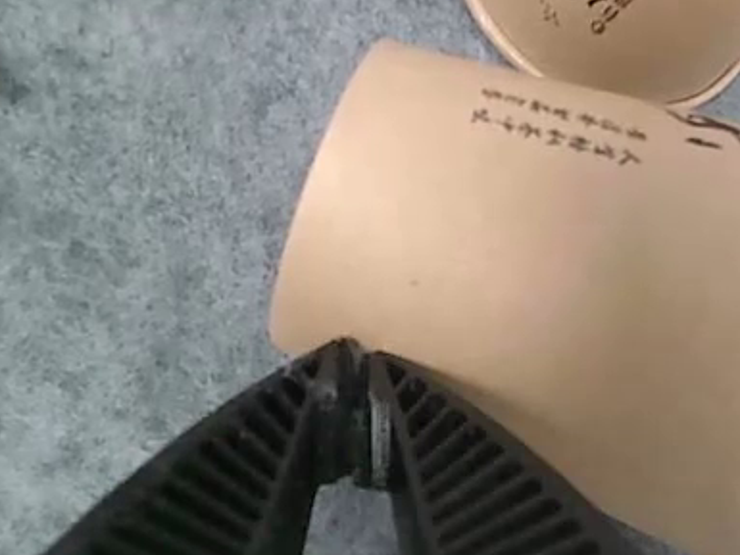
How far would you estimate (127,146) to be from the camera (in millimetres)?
162

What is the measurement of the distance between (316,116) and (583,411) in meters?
0.083

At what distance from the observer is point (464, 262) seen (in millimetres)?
118

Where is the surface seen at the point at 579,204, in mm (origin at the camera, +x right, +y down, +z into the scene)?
(28, -10, 114)

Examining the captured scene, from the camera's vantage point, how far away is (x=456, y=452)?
0.107 metres

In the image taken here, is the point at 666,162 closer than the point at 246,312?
Yes

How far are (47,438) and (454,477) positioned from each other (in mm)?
78

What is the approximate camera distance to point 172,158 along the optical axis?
0.163 m

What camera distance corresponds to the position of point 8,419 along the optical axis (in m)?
0.148

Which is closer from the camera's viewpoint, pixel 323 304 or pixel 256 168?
pixel 323 304

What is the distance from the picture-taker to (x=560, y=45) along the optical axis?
16.8 centimetres

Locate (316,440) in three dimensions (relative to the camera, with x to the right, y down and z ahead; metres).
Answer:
(-0.007, 0.022, 0.116)

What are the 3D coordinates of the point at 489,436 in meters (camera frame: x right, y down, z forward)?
(0.015, 0.019, 0.106)

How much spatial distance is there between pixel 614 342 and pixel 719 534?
3.1 cm

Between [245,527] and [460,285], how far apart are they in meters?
0.043

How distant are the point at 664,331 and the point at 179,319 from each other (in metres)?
0.085

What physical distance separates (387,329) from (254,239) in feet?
0.149

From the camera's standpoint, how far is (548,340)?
115mm

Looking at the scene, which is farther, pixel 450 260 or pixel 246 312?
pixel 246 312

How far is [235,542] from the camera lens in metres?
0.092

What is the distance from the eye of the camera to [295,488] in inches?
4.17
